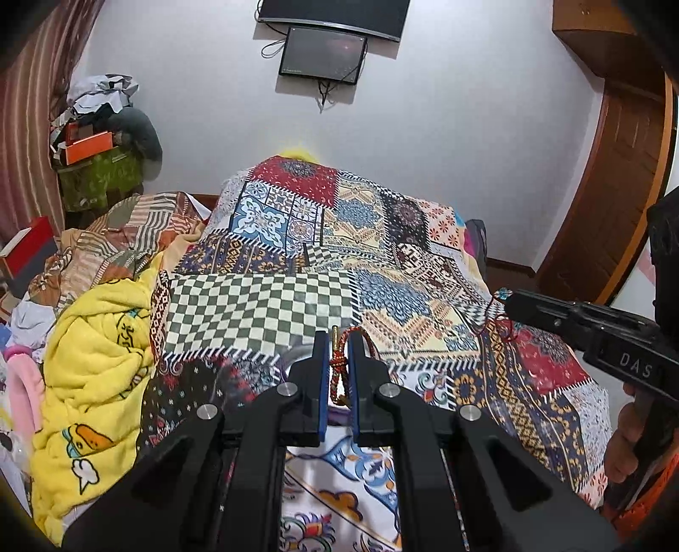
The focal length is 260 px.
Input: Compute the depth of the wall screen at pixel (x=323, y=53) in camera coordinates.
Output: 93.2 cm
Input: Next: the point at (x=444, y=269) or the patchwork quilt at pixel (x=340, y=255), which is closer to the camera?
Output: the patchwork quilt at pixel (x=340, y=255)
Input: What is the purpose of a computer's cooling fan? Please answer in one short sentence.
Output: It moves air to carry heat away from the computer's components.
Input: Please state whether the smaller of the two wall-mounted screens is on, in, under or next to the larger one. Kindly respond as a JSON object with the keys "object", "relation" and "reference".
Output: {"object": "smaller screen", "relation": "under", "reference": "larger screen"}
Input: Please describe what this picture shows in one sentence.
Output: The picture shows a bedroom viewed from behind a black gripper, with a bed covered in colourful patterned fabric and assorted textiles piled on the left.
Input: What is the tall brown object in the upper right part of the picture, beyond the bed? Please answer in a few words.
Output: A wooden door
